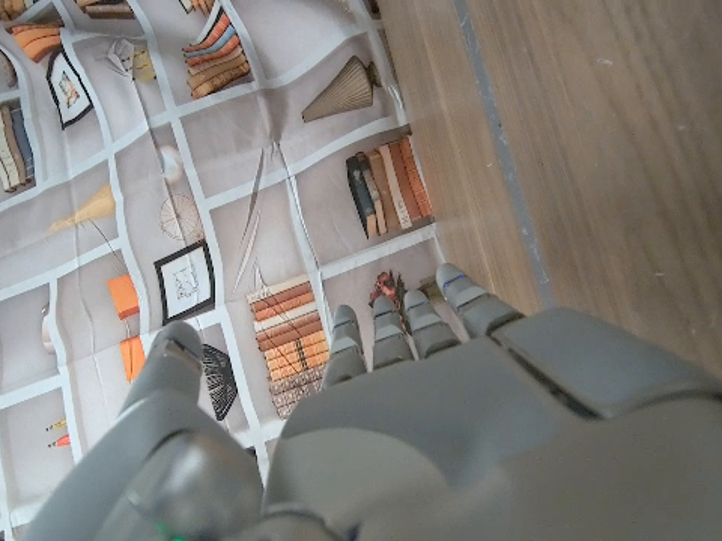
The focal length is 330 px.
Of the surface at column 92, row 78 and the surface at column 709, row 340, which is a longer way from the camera?
the surface at column 92, row 78
Give the depth of the bookshelf backdrop at column 163, row 196 relative to the camera. No need to be exact.
~0.54m
Estimate the true distance between the surface at column 268, row 202 and the surface at column 709, row 340. No need to be exact.
~0.51m
